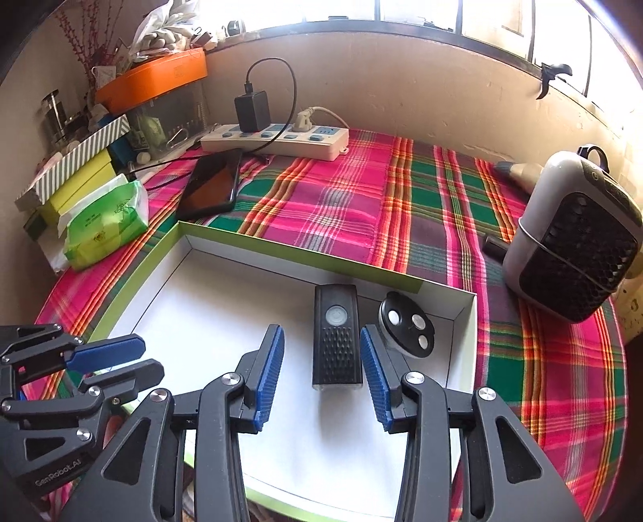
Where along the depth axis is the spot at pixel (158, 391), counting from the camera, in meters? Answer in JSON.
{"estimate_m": 0.065}
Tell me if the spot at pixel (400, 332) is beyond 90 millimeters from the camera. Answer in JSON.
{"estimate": true}
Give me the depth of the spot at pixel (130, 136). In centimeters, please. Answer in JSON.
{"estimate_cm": 37.0}
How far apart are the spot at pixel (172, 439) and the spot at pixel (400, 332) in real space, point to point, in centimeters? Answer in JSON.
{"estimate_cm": 12.4}
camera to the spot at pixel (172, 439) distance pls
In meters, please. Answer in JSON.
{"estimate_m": 0.053}
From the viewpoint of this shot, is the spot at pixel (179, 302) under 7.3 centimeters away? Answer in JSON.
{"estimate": false}
